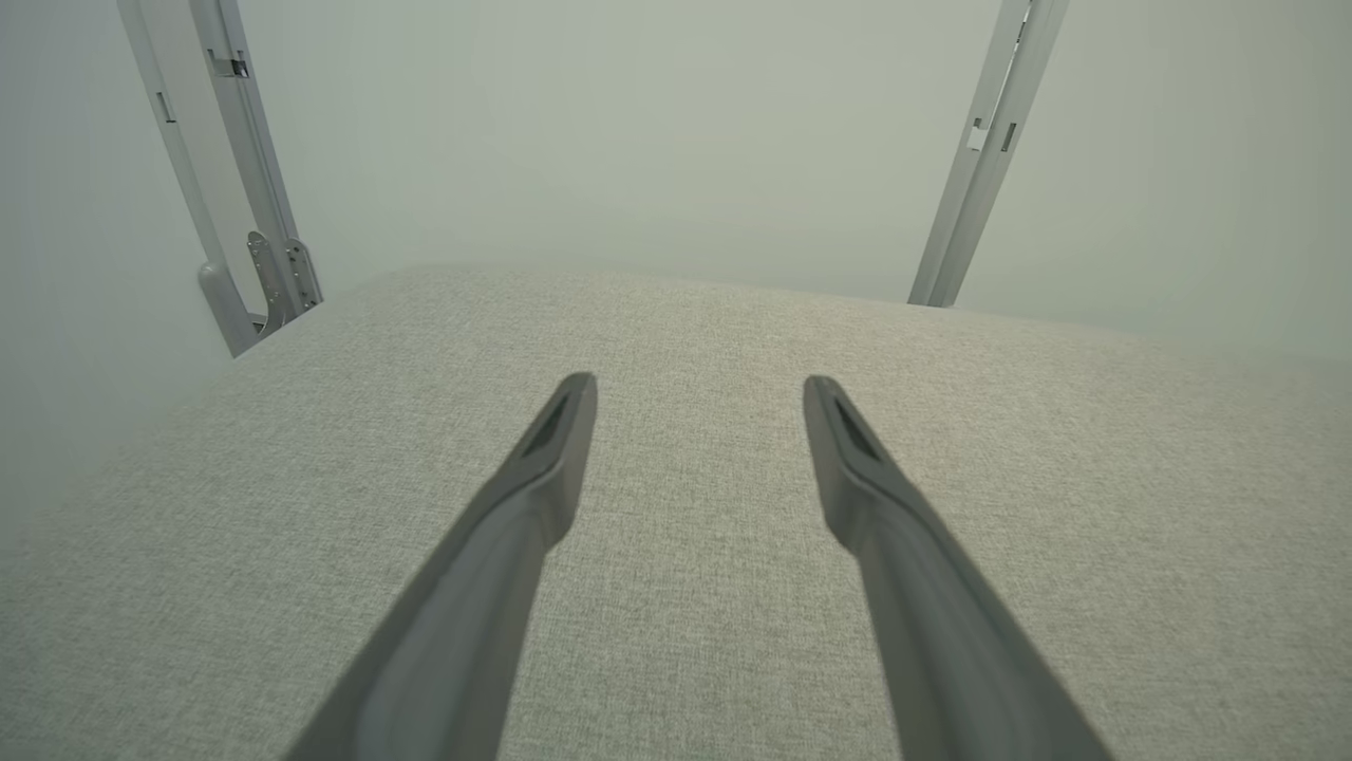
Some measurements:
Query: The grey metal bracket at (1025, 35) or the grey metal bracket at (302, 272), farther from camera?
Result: The grey metal bracket at (302, 272)
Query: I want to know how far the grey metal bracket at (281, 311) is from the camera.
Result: 0.857 meters
